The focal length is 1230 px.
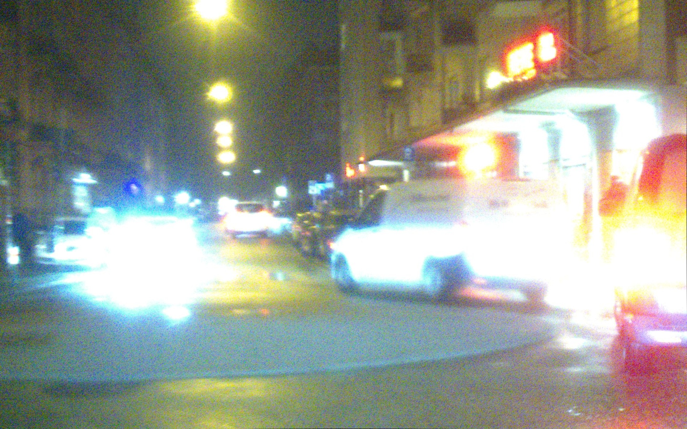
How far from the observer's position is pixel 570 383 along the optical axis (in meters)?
9.88

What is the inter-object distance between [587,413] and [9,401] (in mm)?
4281

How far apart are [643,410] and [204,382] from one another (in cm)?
355

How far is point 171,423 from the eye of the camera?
8.16 meters

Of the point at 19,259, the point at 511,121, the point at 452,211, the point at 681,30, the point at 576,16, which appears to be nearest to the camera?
the point at 452,211

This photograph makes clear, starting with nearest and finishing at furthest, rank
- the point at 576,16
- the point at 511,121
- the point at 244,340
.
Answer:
the point at 244,340 → the point at 576,16 → the point at 511,121

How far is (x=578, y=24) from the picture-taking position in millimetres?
27048

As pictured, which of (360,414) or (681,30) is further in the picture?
(681,30)

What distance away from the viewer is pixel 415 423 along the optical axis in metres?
8.21

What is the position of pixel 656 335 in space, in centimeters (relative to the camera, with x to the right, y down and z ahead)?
(231, 91, 895)

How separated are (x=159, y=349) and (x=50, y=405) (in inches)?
107

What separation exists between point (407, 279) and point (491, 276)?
2.25 m

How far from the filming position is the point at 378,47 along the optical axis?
7209cm

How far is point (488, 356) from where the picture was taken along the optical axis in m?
11.2

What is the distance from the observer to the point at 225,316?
14.5 meters

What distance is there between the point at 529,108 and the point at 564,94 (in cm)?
327

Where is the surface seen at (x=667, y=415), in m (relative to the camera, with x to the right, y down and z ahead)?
(2.26, 1.41, 8.49)

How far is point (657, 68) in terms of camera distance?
74.2 feet

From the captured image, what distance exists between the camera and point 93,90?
65577 millimetres

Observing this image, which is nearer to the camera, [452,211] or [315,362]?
[315,362]

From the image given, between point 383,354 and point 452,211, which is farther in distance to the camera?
point 452,211

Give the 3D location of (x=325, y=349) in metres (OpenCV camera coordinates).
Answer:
(-0.15, 1.28, 11.35)

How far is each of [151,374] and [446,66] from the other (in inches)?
1415
